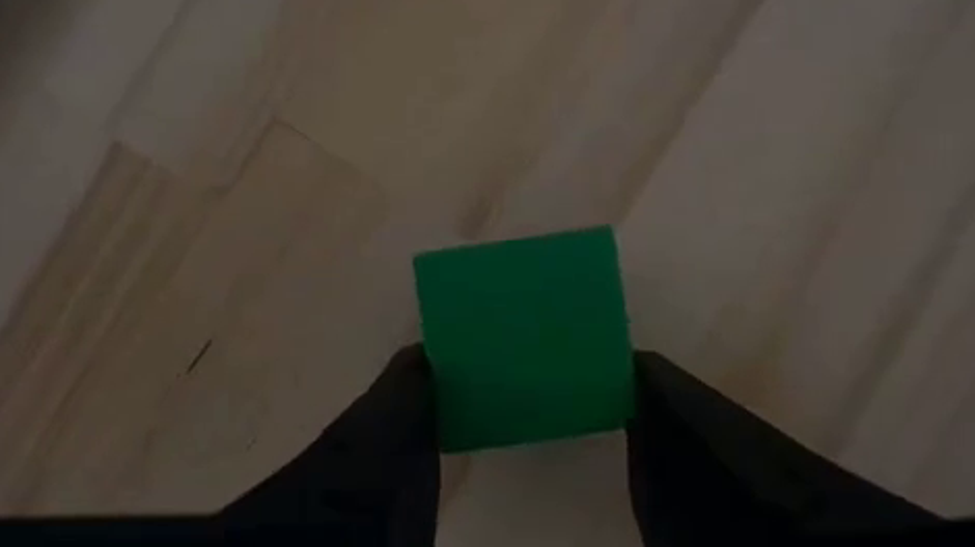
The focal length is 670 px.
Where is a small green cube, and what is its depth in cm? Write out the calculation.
Location: (521, 297)
Edge pixels: (427, 354), (627, 326)
Size in the image = √((627 − 427)² + (354 − 326)²) = 202 px
Real size ≈ 2.9 cm
Distance = focal length × real size / size in the image = 670 × 2.9 / 202 = 9.6 cm
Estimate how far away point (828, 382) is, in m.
0.12
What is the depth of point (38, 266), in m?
0.13
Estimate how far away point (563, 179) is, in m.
0.12
